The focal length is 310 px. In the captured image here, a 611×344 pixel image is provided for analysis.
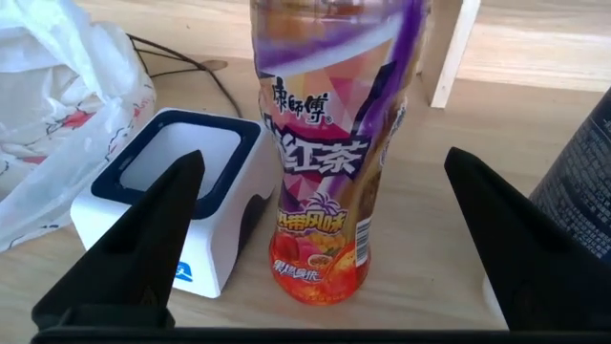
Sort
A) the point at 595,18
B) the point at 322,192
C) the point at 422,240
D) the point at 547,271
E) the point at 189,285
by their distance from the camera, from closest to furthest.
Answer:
the point at 547,271 → the point at 322,192 → the point at 189,285 → the point at 422,240 → the point at 595,18

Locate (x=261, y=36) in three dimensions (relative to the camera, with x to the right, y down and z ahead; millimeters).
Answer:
(-13, -44, 104)

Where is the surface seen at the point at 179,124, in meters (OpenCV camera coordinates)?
(-0.095, -0.036, 0.247)

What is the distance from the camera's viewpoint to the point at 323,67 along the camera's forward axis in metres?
0.096

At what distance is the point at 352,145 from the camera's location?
0.115 metres

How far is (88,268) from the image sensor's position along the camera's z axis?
0.069 meters

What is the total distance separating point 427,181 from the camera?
12.05 inches

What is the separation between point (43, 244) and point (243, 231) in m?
0.150

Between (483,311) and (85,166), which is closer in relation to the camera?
(483,311)

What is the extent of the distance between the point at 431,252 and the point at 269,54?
0.670 ft

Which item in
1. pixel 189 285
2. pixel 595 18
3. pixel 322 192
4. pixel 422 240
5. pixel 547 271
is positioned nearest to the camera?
pixel 547 271

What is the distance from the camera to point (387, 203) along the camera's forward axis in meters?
0.281

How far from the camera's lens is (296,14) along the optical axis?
0.303 feet

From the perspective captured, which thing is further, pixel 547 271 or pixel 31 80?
pixel 31 80

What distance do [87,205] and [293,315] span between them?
0.467 ft

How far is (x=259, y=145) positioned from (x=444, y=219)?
0.169 m

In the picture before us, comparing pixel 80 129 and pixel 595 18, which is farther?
pixel 595 18

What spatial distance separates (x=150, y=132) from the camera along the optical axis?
0.238 meters

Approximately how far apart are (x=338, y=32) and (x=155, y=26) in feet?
1.657

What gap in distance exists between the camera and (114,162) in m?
0.213

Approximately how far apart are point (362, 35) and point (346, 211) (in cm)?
7.9

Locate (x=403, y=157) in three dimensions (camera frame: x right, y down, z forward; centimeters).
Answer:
(10.9, -1.4, 33.5)

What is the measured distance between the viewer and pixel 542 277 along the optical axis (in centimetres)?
7.5
